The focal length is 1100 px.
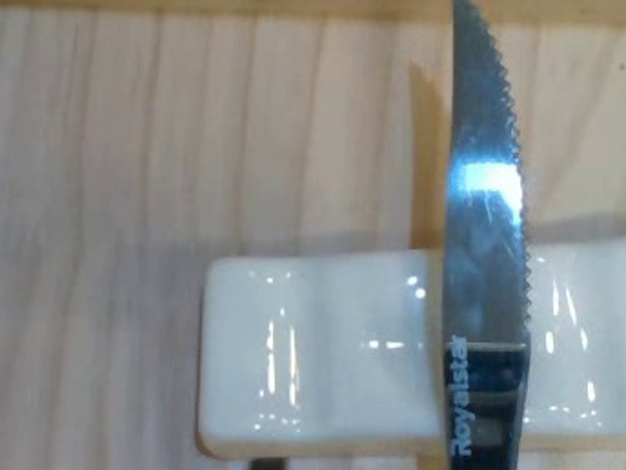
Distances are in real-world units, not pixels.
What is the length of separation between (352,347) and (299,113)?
6.6cm

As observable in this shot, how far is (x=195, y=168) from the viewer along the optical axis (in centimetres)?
27.4

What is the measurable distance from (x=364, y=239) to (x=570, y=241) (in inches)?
1.87

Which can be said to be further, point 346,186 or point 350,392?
point 346,186

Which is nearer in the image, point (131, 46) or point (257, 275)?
point (257, 275)

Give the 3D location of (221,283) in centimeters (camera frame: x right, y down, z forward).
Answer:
(-2.1, 1.1, 24.7)

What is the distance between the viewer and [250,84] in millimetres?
278

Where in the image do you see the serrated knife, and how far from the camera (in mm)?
(486, 226), 240 mm

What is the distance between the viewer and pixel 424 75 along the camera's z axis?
27.4cm

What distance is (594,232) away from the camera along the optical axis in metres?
0.261

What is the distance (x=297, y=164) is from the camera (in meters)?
0.272

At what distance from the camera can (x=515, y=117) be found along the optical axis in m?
0.269

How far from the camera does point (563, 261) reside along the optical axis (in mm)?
241

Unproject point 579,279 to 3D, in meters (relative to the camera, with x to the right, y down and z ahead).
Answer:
(0.057, 0.010, 0.239)

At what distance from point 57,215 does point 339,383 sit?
0.087 m

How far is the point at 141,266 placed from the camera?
0.269 metres

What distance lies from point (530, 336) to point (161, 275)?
9.0 centimetres
